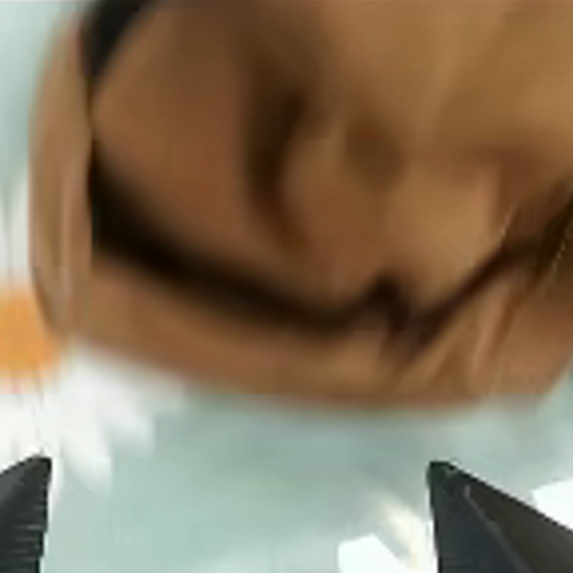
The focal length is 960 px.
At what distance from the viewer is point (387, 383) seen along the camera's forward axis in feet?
1.145

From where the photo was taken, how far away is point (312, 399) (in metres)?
0.347

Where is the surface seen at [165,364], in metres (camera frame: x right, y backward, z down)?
(-0.041, -0.324, 0.026)

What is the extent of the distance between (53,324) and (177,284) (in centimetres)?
4.3

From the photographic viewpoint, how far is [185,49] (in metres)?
0.301

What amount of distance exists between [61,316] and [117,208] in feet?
0.130

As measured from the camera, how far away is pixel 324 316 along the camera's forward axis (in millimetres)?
339

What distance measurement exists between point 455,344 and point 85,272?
135 millimetres

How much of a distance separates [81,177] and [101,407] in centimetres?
7.7

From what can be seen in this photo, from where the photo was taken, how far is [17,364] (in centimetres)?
30.7

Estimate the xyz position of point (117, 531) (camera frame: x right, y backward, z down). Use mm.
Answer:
(-58, -323, 84)

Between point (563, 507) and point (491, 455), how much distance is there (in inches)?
1.79

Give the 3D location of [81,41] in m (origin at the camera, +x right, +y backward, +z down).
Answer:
(-0.065, -0.308, -0.078)

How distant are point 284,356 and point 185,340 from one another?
0.036 metres

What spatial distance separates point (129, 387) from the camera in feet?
1.054

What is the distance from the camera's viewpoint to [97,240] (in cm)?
31.4

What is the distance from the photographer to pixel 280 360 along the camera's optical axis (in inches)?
13.19

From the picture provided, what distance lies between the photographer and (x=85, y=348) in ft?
1.037
